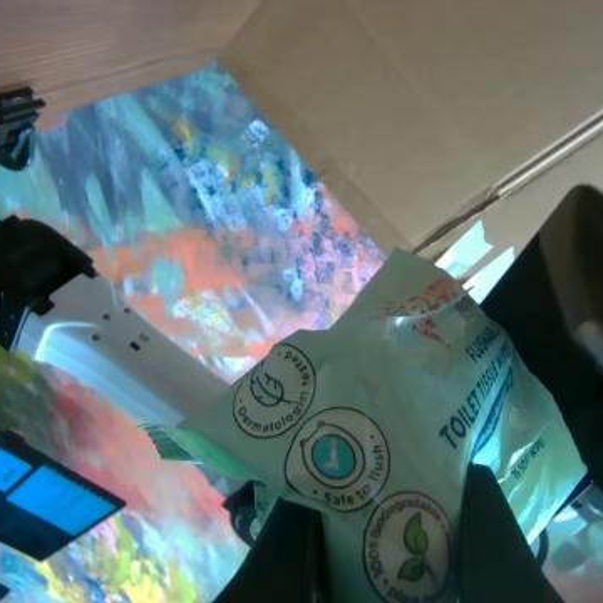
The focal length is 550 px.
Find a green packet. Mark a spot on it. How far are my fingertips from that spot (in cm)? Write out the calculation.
Where the fingertips would meet: pixel (374, 496), depth ≈ 9.5 cm
Green packet: pixel (387, 399), depth ≈ 8.2 cm
Ahead = object depth − fingertip depth = 8.2 − 9.5 = -1.3 cm
Right of the fingertips ≈ 0.2 cm
Down from the fingertips ≈ -1.9 cm
Straight-line distance = √(ahead² + right² + down²) = √((-1.3)² + 0.2² + (-1.9)²) = 2.3 cm
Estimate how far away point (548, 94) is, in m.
0.738
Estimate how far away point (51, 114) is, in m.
0.557
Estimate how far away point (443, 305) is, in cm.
10.8
